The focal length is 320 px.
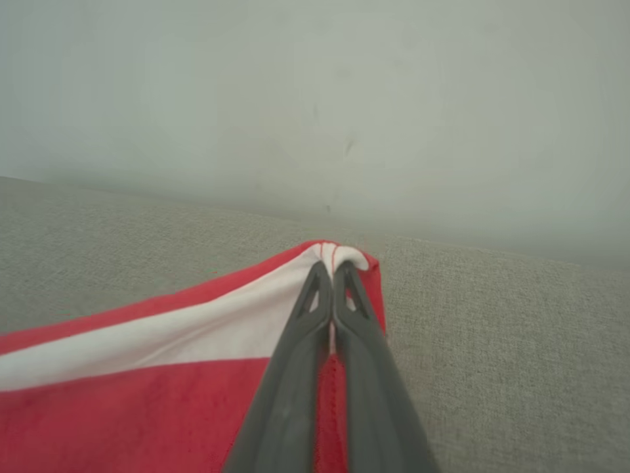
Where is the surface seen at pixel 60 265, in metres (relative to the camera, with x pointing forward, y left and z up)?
(0.225, 0.171, -0.019)

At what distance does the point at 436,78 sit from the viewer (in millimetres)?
270

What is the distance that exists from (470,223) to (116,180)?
0.492 m

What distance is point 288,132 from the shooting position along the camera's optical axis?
353 mm

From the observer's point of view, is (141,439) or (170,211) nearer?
(141,439)

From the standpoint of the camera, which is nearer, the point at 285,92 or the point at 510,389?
the point at 510,389

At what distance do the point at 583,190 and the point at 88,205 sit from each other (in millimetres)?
445

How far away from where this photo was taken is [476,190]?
1.041 feet

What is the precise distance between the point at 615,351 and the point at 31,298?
1.019ft

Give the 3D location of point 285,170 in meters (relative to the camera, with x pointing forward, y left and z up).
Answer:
(0.387, 0.034, 0.076)

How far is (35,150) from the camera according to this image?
1.712 ft

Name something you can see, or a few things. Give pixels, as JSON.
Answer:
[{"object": "garment", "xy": [119, 388]}]

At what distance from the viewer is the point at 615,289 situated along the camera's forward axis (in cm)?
14.4

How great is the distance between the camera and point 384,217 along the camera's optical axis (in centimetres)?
37.8

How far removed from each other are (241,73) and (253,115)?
41mm

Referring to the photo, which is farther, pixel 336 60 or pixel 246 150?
pixel 246 150

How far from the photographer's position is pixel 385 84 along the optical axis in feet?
0.944

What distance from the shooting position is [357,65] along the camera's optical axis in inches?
11.30
